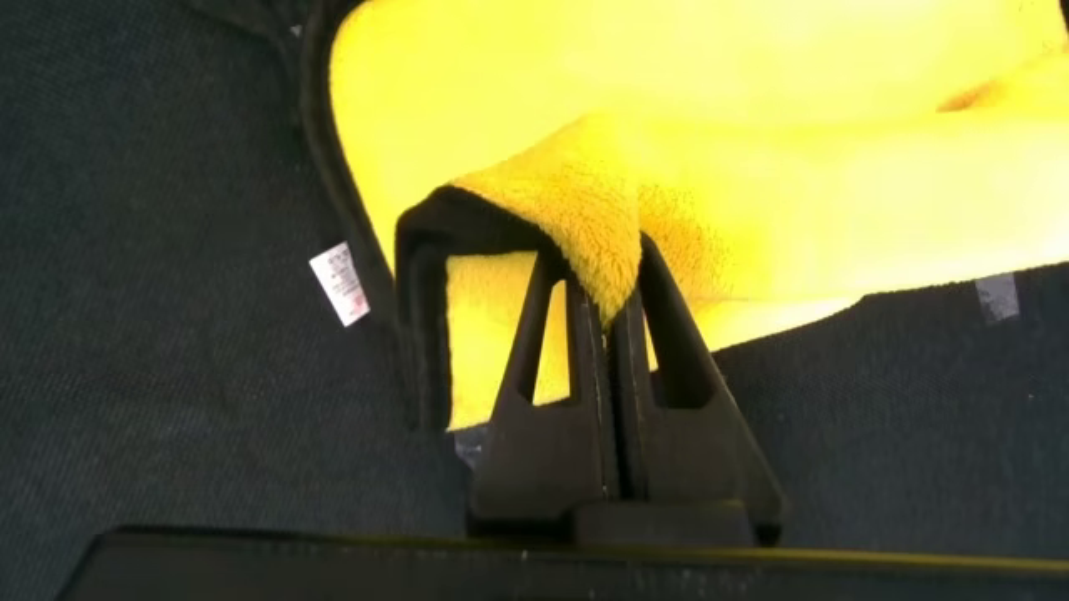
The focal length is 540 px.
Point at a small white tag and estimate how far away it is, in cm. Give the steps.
Location: (339, 281)
Endpoints: (326, 250), (359, 317)
Size in the image = √((359 - 326)² + (317 - 250)²) = 75 px
Real size ≈ 2.4 cm
Depth = focal length · real size / size in the image = 540 · 2.4 / 75 = 17.3 cm
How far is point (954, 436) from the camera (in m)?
0.234
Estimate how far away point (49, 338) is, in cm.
15.8
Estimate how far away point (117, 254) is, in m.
0.160
